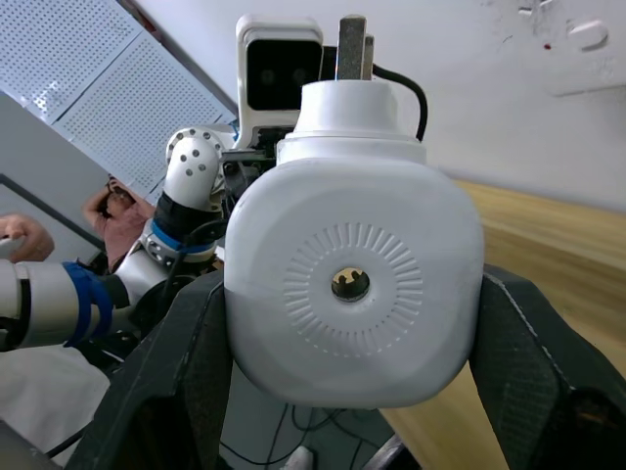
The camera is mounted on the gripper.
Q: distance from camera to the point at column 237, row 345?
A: The point at column 237, row 345 sits about 8.4 centimeters away.
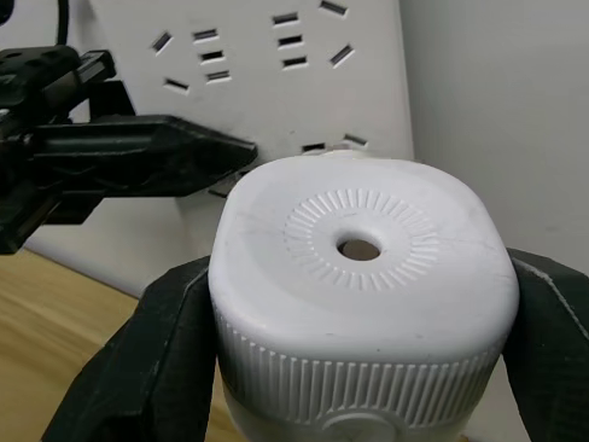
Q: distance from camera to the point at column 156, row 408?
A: The point at column 156, row 408 sits about 6.2 centimeters away.
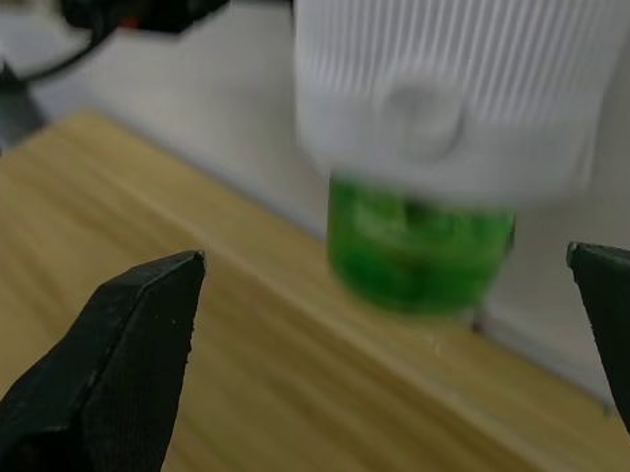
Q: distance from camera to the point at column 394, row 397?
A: The point at column 394, row 397 sits about 31.3 centimeters away.
